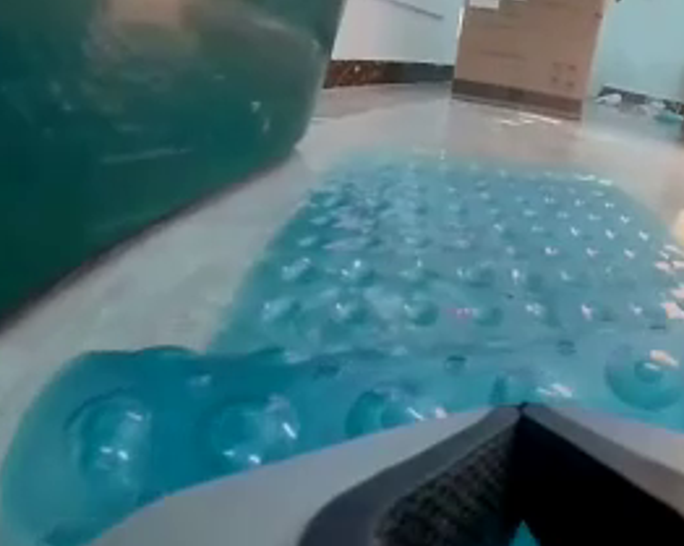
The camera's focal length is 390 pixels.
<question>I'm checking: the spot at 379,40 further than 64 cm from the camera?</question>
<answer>yes</answer>
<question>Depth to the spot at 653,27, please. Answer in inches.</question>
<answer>73.6 in, roughly.</answer>
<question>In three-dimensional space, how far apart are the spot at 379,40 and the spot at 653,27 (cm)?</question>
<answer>The distance is about 226.6 cm.</answer>
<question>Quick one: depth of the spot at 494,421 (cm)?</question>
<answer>Close to 9.5 cm.</answer>
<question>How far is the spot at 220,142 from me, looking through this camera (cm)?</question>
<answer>Somewhere near 39.1 cm.</answer>
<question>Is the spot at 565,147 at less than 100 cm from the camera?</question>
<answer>yes</answer>
